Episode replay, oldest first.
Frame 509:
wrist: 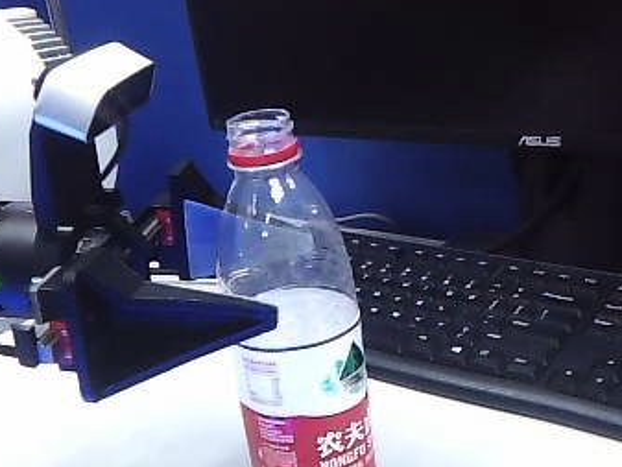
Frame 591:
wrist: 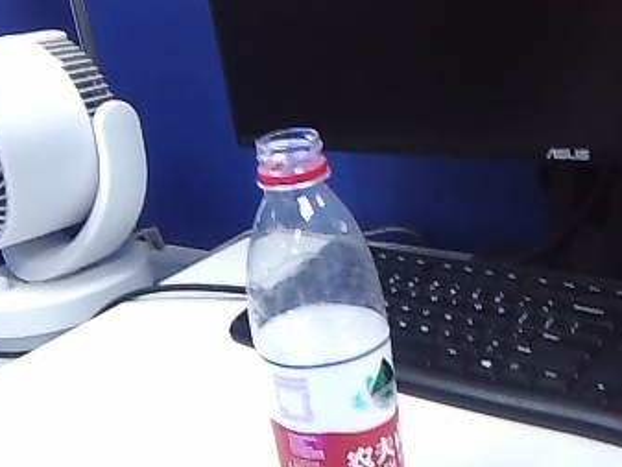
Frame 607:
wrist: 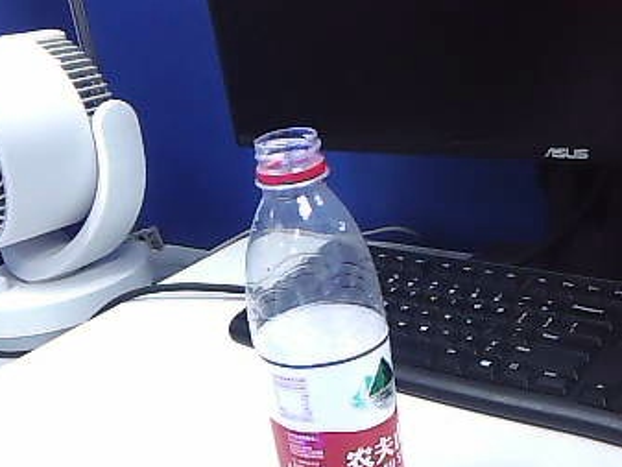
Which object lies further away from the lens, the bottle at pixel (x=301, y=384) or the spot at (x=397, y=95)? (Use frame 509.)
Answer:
The spot at (x=397, y=95)
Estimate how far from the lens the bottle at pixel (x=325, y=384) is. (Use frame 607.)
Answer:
Roughly 37.2 centimetres
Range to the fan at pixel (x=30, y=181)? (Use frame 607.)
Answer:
Roughly 78.9 centimetres
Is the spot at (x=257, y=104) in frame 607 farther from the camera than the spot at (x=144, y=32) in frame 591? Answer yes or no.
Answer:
No
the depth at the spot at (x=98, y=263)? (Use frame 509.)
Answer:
Roughly 34.8 centimetres
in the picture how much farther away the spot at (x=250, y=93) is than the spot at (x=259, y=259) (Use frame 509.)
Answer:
Roughly 35.9 centimetres
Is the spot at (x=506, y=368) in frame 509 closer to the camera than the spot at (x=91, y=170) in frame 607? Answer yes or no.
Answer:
Yes
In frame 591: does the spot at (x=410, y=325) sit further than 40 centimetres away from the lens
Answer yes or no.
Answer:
Yes
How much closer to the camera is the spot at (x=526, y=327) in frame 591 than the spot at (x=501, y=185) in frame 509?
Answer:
17.4 centimetres
